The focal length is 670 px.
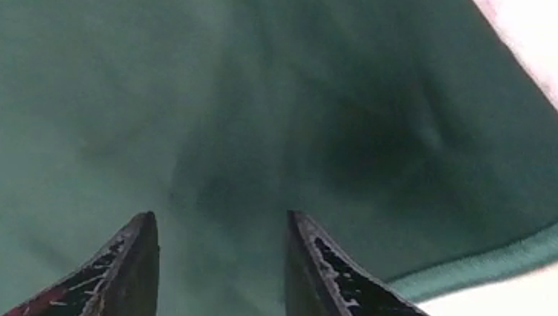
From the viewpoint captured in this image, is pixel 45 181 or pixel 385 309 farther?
pixel 45 181

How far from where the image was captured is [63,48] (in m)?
0.155

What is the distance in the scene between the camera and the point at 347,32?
14.3cm

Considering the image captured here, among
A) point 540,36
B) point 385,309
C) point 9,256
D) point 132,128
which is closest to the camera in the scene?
point 385,309

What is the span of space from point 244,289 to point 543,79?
0.293 ft

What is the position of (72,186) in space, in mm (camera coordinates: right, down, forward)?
(-54, 7, 170)

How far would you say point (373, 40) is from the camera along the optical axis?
143mm

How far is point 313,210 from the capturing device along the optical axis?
0.163 metres

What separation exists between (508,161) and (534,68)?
0.022 meters

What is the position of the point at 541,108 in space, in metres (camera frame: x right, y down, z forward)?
(0.056, -0.011, 0.145)

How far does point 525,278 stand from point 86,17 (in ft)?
0.398

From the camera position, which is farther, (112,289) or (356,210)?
(356,210)

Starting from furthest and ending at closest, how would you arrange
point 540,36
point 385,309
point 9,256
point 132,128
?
point 9,256
point 132,128
point 540,36
point 385,309

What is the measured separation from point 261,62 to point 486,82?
49 mm

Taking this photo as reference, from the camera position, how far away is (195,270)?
176 mm

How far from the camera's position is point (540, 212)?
155mm

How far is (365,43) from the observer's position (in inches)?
5.65

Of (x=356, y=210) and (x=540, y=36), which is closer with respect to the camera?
(x=540, y=36)

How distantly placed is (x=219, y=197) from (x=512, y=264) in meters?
0.072

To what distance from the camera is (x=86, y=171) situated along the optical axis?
0.168 metres

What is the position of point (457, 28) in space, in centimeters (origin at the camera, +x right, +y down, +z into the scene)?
(3.7, -2.7, 13.9)

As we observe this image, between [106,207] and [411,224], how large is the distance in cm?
7.7

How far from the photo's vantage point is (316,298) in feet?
0.317
